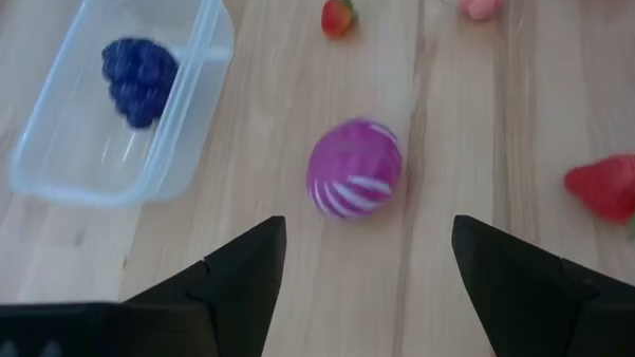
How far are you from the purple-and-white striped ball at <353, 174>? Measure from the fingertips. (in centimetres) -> 5.5 cm
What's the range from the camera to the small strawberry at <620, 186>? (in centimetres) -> 14.6 cm
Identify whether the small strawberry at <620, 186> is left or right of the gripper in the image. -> Right
